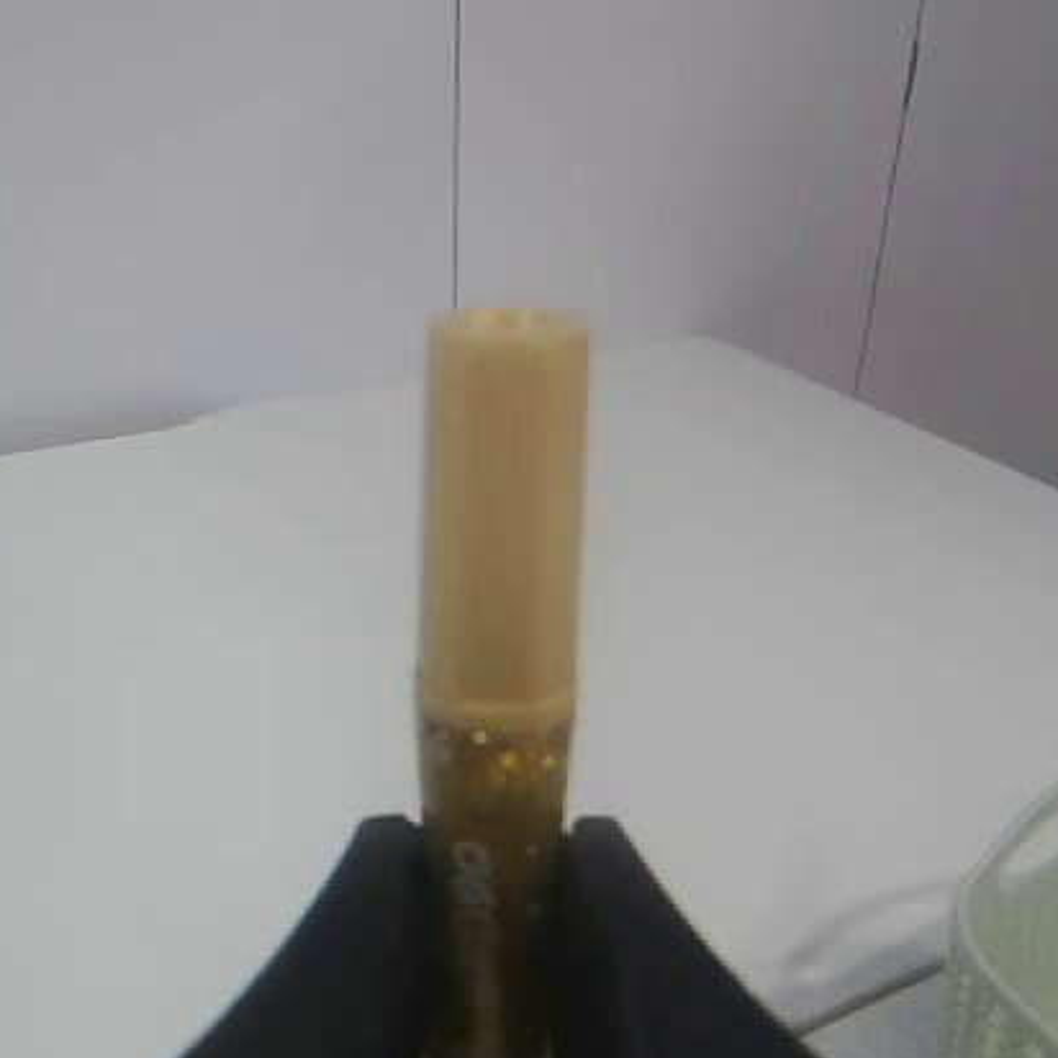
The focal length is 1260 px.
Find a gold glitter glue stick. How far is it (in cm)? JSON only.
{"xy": [504, 514], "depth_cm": 9.7}
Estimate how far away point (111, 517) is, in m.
0.71
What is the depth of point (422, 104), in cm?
81.9
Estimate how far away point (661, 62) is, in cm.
87.6
